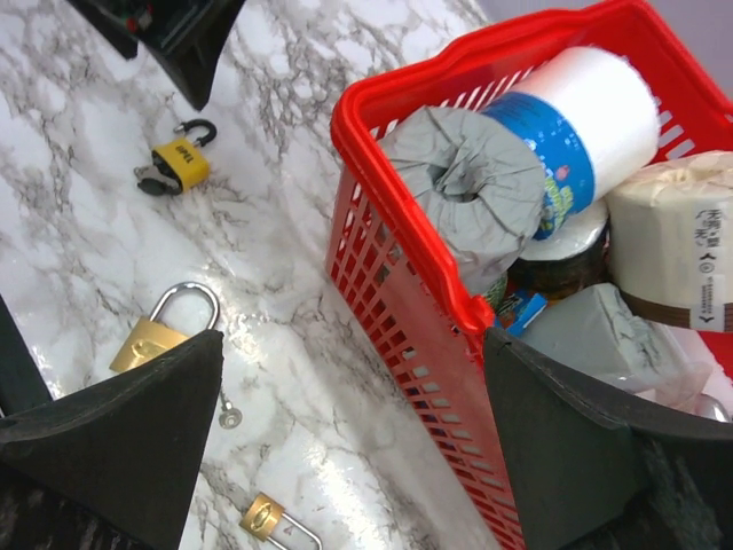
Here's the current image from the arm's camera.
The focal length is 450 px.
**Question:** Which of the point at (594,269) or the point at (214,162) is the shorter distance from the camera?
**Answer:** point at (594,269)

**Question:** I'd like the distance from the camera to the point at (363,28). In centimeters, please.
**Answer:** 60.0

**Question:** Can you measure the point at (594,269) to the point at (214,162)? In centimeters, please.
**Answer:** 39.2

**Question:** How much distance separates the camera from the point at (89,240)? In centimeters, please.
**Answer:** 41.5

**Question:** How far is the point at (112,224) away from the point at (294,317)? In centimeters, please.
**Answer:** 19.5

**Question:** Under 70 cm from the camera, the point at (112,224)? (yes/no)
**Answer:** Yes

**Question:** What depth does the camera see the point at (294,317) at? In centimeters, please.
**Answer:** 44.7

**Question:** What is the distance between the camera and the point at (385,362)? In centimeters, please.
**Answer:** 45.2

